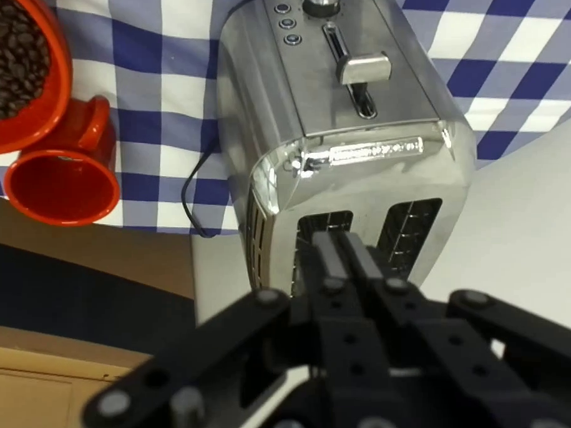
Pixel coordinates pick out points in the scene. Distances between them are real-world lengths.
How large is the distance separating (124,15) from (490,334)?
0.35 meters

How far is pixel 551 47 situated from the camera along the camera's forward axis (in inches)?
18.44

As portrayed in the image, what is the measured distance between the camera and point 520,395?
0.276 ft

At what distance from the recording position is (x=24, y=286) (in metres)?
0.75

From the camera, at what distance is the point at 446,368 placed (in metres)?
0.09

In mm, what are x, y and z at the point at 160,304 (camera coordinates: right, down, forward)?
(-258, 186, 923)

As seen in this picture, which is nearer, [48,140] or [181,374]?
[181,374]

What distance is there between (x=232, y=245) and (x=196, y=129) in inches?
22.28

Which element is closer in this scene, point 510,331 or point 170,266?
point 510,331

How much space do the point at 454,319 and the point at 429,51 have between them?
39.0 centimetres

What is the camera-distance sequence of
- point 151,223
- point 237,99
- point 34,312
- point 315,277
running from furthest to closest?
1. point 34,312
2. point 151,223
3. point 237,99
4. point 315,277

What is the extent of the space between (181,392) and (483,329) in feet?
0.25

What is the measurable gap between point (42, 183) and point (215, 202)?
0.20 m

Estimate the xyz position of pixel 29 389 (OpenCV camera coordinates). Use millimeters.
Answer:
(-409, 281, 705)

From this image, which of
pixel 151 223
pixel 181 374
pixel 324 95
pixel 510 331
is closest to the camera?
pixel 181 374

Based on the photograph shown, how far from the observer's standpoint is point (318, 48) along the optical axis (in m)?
0.32

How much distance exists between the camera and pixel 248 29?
0.34m

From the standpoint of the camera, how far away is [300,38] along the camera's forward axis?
12.79 inches

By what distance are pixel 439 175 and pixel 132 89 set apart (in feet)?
0.91

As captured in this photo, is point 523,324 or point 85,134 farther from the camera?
point 85,134

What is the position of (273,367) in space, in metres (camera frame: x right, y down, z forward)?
(-0.004, 0.042, 0.125)

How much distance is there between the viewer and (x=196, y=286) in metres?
1.03

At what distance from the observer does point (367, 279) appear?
13.6 cm
